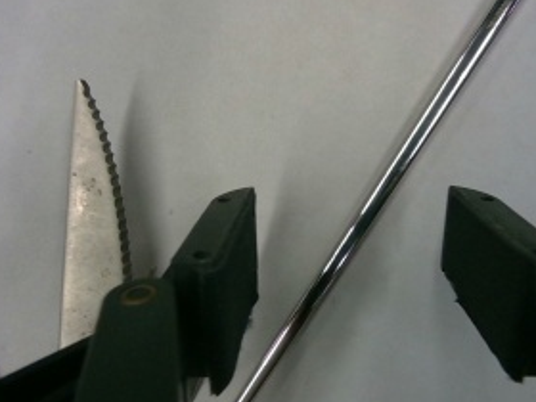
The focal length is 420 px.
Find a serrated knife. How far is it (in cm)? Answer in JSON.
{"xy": [92, 219], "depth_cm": 11.0}
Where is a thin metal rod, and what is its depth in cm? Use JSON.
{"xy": [391, 177], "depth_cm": 13.0}
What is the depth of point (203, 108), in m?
0.13
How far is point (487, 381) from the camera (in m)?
0.13
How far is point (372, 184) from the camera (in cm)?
13.0
